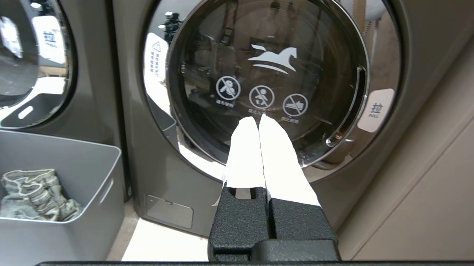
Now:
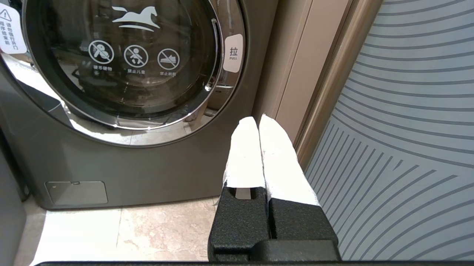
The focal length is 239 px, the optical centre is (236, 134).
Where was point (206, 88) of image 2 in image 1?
[327, 142]
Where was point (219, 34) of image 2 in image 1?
[362, 86]
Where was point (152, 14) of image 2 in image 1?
[291, 56]
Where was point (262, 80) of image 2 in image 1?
[398, 143]
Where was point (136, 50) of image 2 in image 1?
[263, 91]
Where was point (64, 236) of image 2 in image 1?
[147, 249]
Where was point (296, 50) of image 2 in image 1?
[471, 119]
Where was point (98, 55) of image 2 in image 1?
[224, 91]
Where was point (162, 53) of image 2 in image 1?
[290, 98]
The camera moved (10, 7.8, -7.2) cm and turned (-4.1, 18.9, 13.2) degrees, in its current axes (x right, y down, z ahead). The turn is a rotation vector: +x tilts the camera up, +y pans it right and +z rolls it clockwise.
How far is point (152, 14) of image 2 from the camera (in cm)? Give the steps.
Same point in image 1: (291, 56)
Lens distortion: small
Corrected for the turn = (291, 56) rotated by (4.1, -18.9, -13.2) degrees = (191, 36)
Disparity in x = 191 − 152 = 39 px
Pixels from centre = 191 − 236 = -45 px
Depth = (focal length × move right − pixels from centre × move ahead) ÷ disparity = (239 × 10 − (-45) × (-7.2)) ÷ 39 = (2390 − 324) ÷ 39 = 2066 ÷ 39 = 53.0 cm
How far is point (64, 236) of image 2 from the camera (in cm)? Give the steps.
Same point in image 1: (147, 249)
Lens distortion: small
Corrected for the turn = (147, 249) rotated by (4.1, -18.9, -13.2) degrees = (81, 276)
Disparity in y = 276 − 236 = 40 px
Pixels from centre = 276 − 134 = 142 px
Depth = (focal length × move down − pixels from centre × move ahead) ÷ disparity = (239 × 7.8 − 142 × (-7.2)) ÷ 40 = (1864.2 − (-1022.4)) ÷ 40 = 2886.6 ÷ 40 = 72.2 cm
